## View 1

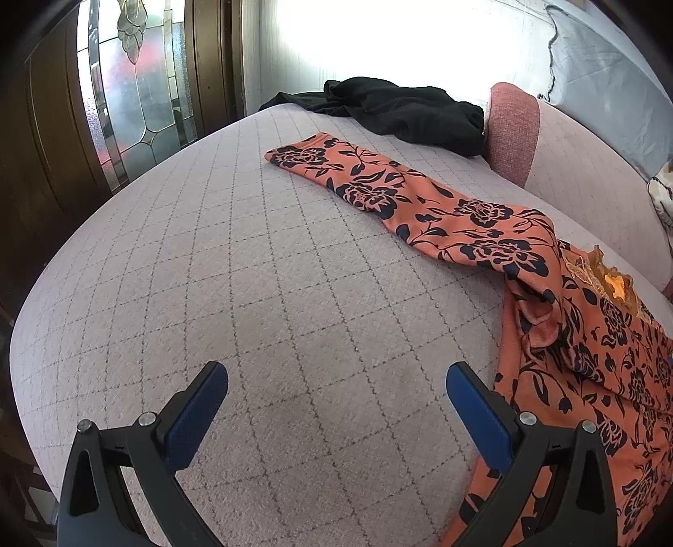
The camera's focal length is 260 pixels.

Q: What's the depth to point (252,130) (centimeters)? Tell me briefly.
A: By my estimate, point (252,130) is 39.4 cm from the camera.
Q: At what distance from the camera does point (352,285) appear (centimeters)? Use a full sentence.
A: The distance from the camera to point (352,285) comes out to 18.1 cm.
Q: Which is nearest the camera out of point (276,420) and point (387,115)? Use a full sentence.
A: Comparing point (276,420) and point (387,115), the smaller distance from the camera belongs to point (276,420).
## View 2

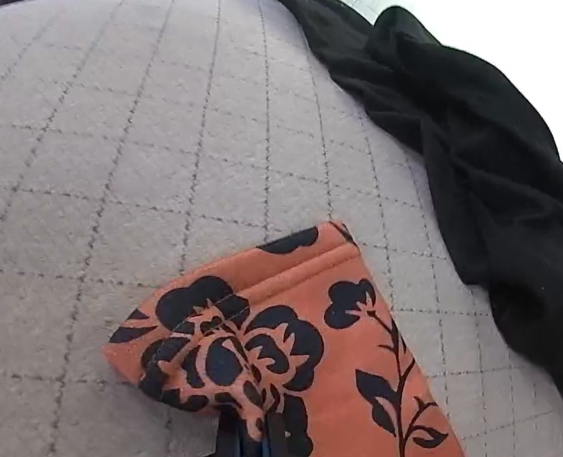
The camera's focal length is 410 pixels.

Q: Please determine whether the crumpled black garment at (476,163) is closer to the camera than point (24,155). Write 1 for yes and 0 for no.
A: 0
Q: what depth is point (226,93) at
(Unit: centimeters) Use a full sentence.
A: The distance from the camera to point (226,93) comes out to 21.9 cm.
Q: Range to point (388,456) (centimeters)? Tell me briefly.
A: Point (388,456) sits 13.2 cm from the camera.
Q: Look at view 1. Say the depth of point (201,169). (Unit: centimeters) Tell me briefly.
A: Point (201,169) lies at roughly 29.5 cm from the camera.
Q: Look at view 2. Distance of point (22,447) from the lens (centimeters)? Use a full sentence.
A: The distance from the camera to point (22,447) comes out to 8.0 cm.
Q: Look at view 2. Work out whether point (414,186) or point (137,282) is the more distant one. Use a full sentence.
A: Of the pair point (414,186) and point (137,282), the one farther out is point (414,186).
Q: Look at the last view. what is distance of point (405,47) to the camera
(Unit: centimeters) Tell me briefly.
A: The distance from the camera to point (405,47) is 30.0 cm.
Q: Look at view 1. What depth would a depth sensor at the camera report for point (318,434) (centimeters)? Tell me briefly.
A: By my estimate, point (318,434) is 11.6 cm from the camera.
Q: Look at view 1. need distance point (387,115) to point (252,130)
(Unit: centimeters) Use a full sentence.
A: The direct distance between point (387,115) and point (252,130) works out to 24.4 cm.
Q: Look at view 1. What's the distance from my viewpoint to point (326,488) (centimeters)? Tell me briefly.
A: Along the camera's viewing axis, point (326,488) is 9.7 cm out.
